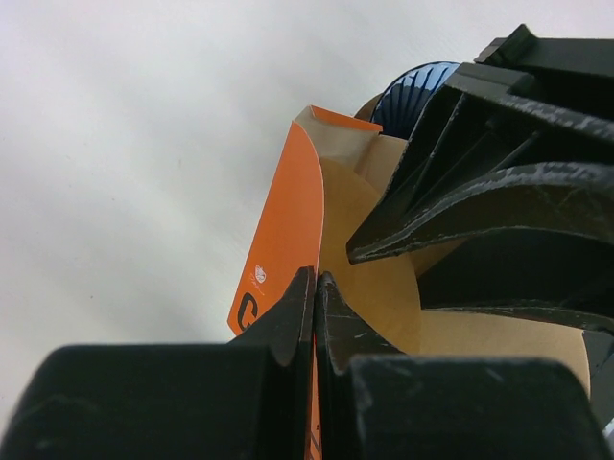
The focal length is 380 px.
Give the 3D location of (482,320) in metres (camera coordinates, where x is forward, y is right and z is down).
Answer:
(0.181, 0.083, 0.044)

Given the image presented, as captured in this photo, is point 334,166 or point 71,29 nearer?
point 334,166

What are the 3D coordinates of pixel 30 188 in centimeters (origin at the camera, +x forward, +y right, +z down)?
(33.6, -25.5, -3.8)

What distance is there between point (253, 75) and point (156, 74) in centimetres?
8.9

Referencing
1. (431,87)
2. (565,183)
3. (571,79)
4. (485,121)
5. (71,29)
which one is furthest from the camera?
(71,29)

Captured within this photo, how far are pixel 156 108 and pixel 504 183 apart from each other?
336 millimetres

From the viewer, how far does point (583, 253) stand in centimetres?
12.0

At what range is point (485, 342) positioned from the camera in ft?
0.599

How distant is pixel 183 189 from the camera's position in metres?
0.353

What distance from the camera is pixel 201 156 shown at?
0.353 m

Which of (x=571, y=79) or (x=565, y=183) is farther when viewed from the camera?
(x=571, y=79)

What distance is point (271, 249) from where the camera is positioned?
19.2cm

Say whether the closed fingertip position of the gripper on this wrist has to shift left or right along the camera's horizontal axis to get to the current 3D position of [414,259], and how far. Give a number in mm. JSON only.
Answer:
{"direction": "right", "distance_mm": 48}

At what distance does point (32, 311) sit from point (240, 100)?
0.907 ft

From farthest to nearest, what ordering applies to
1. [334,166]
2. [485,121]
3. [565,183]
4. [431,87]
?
1. [431,87]
2. [334,166]
3. [485,121]
4. [565,183]

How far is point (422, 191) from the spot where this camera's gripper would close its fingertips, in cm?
5.3

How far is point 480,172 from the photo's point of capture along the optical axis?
0.386 ft

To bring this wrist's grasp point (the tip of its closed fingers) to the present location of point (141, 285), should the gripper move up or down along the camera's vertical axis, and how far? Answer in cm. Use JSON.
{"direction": "down", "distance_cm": 3.3}

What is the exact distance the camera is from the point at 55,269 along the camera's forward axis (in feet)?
1.126

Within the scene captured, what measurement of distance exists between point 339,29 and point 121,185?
255 mm

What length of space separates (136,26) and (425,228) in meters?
0.345

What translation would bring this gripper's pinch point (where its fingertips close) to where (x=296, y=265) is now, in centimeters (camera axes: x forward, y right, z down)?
(1.8, -0.8, -0.3)

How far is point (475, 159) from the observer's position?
0.124m

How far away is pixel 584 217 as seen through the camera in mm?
73

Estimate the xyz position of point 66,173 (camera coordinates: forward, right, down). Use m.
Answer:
(0.339, -0.224, -0.052)

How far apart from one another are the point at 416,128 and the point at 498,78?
0.139ft

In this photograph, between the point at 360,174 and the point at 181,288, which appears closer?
the point at 360,174
